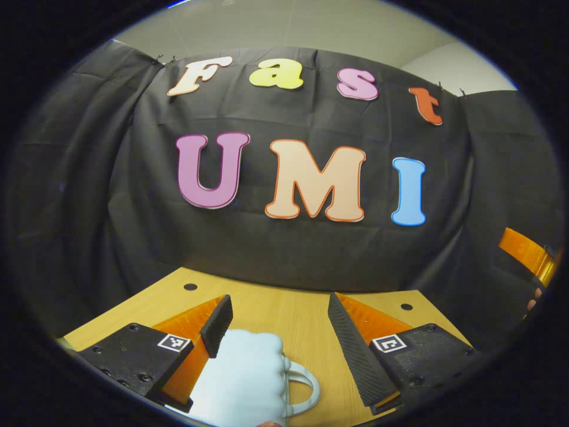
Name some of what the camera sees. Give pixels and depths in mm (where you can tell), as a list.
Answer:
- wooden table [283, 314]: 496 mm
- small pale blue suitcase [241, 382]

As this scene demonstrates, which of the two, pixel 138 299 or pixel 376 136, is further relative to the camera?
pixel 376 136

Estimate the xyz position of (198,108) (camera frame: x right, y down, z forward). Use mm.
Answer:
(-333, -471, 581)

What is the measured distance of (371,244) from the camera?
0.597 m

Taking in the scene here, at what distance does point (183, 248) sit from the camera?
684 mm

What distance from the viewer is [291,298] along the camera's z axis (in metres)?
0.594

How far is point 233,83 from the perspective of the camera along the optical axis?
0.564 metres

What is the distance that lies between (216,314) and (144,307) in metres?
0.535

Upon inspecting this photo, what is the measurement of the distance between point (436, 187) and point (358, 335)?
77.4 centimetres

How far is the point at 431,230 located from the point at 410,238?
0.112 meters

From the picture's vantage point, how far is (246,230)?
0.629m

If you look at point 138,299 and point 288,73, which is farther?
point 288,73

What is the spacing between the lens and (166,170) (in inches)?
24.57

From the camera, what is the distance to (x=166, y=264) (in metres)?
0.718

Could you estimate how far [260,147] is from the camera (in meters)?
0.580

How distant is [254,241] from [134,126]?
86.6 cm

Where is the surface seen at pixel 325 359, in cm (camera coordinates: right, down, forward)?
(9.7, 38.6, 31.1)
